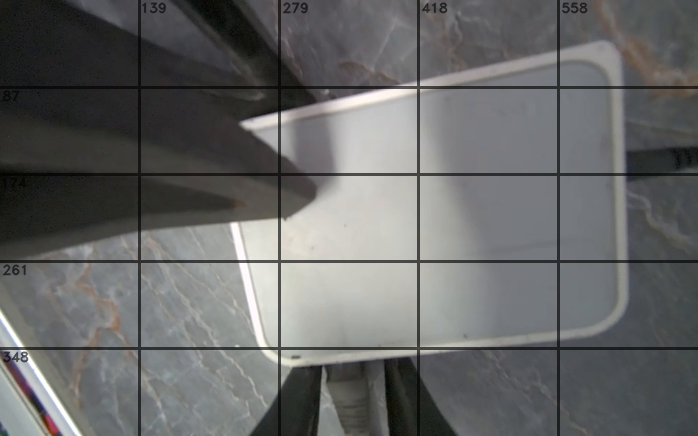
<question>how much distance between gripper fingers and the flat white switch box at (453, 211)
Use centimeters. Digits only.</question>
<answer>6.4</answer>
